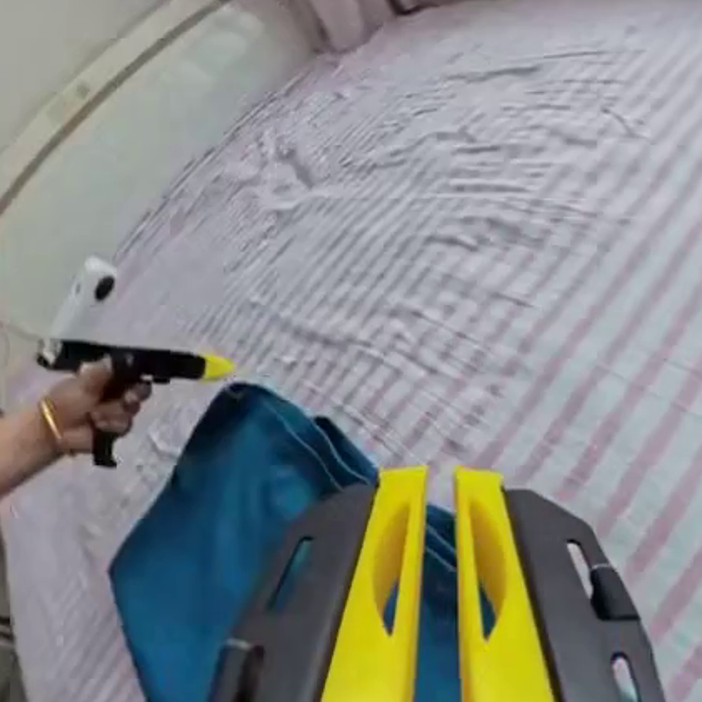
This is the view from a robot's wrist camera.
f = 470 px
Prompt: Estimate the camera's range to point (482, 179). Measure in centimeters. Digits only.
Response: 71.2

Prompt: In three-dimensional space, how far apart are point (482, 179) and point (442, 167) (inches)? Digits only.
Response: 4.7

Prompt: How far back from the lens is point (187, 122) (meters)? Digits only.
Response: 1.851

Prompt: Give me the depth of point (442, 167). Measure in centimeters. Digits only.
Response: 81.0

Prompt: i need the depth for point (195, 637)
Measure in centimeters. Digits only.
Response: 52.6

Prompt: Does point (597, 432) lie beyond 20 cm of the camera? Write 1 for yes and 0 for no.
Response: 1

